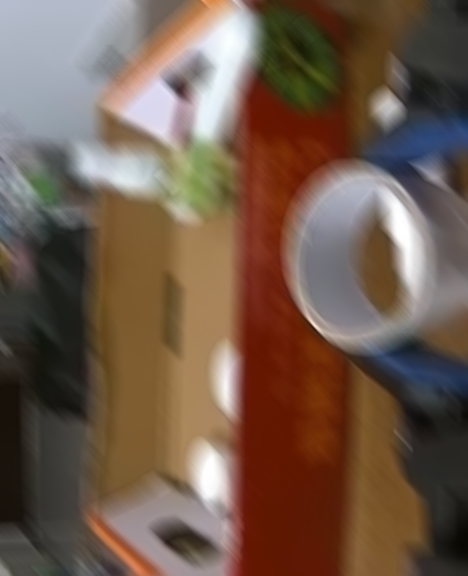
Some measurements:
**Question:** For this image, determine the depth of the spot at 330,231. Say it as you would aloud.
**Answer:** Sixteen centimetres

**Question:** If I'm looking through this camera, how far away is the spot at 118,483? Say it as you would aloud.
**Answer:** Forty-eight centimetres

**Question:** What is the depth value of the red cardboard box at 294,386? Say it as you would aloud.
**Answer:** Twenty-nine centimetres

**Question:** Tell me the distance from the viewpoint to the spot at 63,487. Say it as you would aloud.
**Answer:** Three hundred sixty-one centimetres

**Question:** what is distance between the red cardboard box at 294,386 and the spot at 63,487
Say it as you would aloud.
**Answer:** Three hundred sixty-six centimetres

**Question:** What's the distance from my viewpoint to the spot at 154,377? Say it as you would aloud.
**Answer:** Fifty centimetres

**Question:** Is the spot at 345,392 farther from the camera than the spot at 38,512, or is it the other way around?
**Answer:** The spot at 38,512

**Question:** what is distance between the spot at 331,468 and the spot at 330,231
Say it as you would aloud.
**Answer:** Seventeen centimetres

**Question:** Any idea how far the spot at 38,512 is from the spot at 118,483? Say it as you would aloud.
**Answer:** Four hundred seventeen centimetres

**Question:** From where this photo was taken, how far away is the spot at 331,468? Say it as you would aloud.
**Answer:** Thirty centimetres

